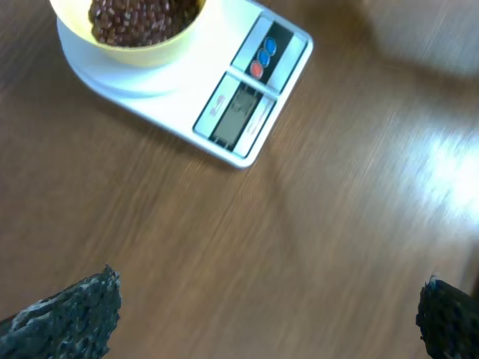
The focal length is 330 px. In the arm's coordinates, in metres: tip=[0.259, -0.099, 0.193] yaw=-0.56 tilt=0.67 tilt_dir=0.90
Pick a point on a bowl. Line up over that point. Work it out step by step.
Bowl: at (147, 56)
Going straight down, the gripper lands at: (253, 263)
Gap right in the picture: about -0.087 m
Gap up in the picture: about 0.156 m
Picture right, in the arm's axes = (cos(yaw), sin(yaw)) = (cos(-0.56), sin(-0.56)) = (0.847, -0.531)
Picture up, in the arm's axes = (-sin(yaw), cos(yaw)) = (0.531, 0.847)
Move = gap right * picture right + gap up * picture up = -0.087 * (0.847, -0.531) + 0.156 * (0.531, 0.847) = (0.009, 0.178) m
Goal = tip + move = (0.259, -0.099) + (0.009, 0.178) = (0.268, 0.079) m
Length of the move = sqrt(0.009^2 + 0.178^2) = 0.178 m
Lined up before moving (within 0.02 m)? 0.178 >= 0.02, so no
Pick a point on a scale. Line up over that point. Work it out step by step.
Scale: at (213, 96)
Going straight down, the gripper lands at: (253, 263)
Gap right in the picture: about -0.042 m
Gap up in the picture: about 0.150 m
Picture right, in the arm's axes = (cos(yaw), sin(yaw)) = (cos(-0.56), sin(-0.56)) = (0.847, -0.531)
Picture up, in the arm's axes = (-sin(yaw), cos(yaw)) = (0.531, 0.847)
Move = gap right * picture right + gap up * picture up = -0.042 * (0.847, -0.531) + 0.150 * (0.531, 0.847) = (0.044, 0.149) m
Goal = tip + move = (0.259, -0.099) + (0.044, 0.149) = (0.303, 0.050) m
Length of the move = sqrt(0.044^2 + 0.149^2) = 0.155 m
Lined up before moving (within 0.02 m)? 0.155 >= 0.02, so no
